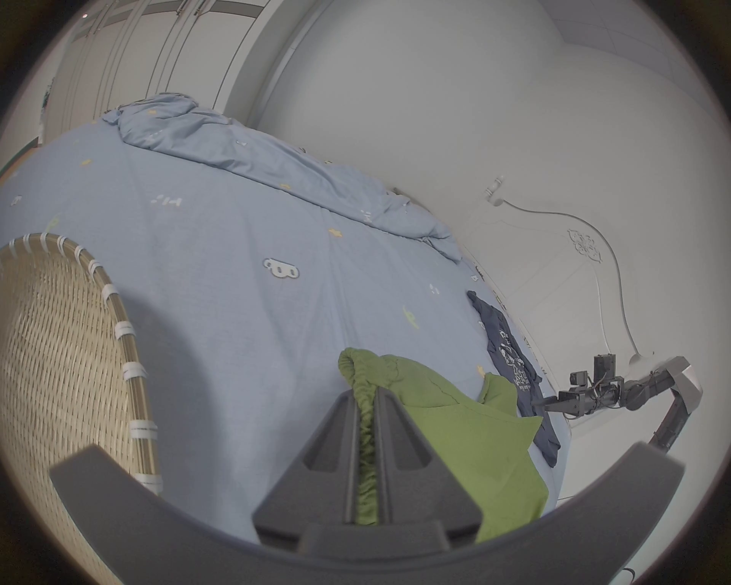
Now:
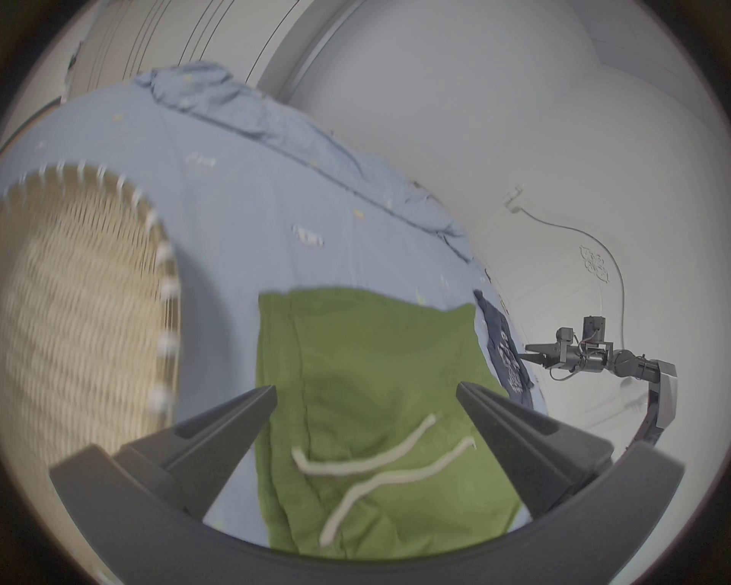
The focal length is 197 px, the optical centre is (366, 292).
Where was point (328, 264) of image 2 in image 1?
[306, 296]
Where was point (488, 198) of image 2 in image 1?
[469, 195]
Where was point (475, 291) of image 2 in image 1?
[468, 293]
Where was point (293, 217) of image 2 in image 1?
[265, 250]
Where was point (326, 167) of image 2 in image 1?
[298, 188]
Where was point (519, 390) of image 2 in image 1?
[526, 387]
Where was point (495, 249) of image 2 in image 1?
[482, 245]
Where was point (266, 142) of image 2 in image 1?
[234, 171]
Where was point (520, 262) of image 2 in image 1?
[510, 254]
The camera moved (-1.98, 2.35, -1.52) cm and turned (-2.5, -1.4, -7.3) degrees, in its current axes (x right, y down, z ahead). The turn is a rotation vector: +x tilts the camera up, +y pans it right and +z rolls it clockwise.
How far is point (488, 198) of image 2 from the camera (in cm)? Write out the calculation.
In image 1: (469, 195)
Lens distortion: too large to triangulate
Estimated depth ≈ 123.3 cm
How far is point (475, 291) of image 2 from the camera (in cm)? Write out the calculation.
In image 1: (468, 293)
Lens distortion: too large to triangulate
Estimated depth ≈ 68.8 cm
